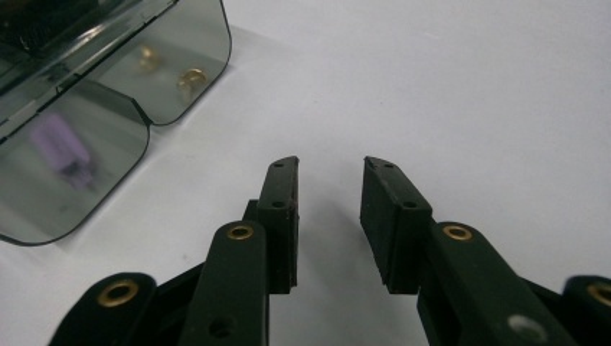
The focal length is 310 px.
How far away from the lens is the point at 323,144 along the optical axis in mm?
136

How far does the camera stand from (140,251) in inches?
4.54

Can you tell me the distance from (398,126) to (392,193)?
2.81 inches

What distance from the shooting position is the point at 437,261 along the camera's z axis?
63 millimetres

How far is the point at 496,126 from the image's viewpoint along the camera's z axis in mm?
136

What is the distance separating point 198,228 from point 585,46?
0.678 feet

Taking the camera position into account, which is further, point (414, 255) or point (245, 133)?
point (245, 133)

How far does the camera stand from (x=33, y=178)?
5.15 inches

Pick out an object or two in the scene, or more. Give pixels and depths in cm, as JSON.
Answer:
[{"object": "box", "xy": [87, 136], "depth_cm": 13.8}]

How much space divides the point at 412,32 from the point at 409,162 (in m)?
0.086

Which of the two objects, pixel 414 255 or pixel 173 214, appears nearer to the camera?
pixel 414 255

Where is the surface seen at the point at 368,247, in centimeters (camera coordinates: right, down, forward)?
(2.3, 2.7, 11.2)

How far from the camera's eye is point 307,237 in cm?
11.5

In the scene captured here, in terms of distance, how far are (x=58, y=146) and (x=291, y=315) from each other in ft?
0.411

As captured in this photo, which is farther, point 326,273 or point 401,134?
point 401,134

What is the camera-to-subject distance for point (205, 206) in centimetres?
12.3

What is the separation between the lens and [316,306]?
103 millimetres

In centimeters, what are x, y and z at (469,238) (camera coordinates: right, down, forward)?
(3.4, 1.4, 6.5)
